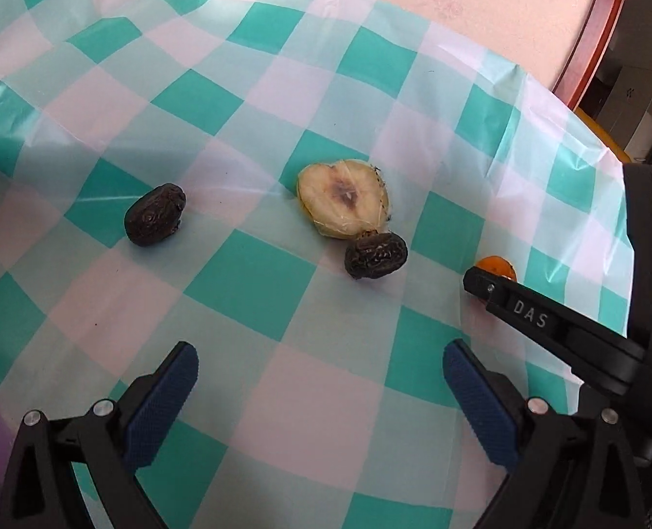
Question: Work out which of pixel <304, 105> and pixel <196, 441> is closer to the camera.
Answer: pixel <196, 441>

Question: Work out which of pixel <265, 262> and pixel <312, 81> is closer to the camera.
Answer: pixel <265, 262>

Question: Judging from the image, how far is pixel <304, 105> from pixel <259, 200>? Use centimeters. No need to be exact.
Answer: 9 centimeters

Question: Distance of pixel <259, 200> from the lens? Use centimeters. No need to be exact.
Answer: 20 centimeters

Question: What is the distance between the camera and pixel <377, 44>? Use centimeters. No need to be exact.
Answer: 21 centimeters

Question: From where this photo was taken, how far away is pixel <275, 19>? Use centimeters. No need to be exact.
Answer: 21 centimeters

